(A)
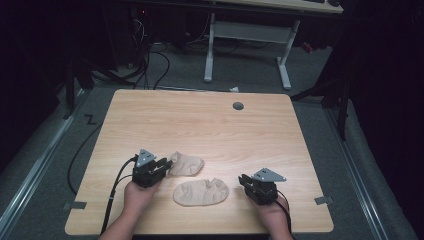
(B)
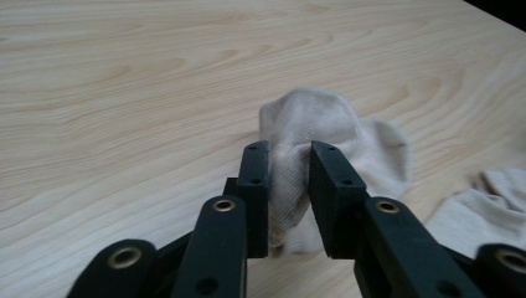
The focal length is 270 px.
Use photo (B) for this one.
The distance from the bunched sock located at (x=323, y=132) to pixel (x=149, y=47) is 7in.
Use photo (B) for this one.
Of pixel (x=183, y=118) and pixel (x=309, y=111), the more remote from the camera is pixel (x=183, y=118).
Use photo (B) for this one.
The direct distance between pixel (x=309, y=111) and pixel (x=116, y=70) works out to 6in.
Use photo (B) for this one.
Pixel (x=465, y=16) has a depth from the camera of 16in.
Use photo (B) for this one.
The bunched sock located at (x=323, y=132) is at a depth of 5in.
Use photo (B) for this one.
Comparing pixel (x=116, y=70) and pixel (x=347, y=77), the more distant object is pixel (x=347, y=77).
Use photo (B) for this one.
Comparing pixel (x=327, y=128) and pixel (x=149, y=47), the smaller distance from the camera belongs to pixel (x=327, y=128).
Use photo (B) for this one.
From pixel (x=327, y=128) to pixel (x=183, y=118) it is 4in.
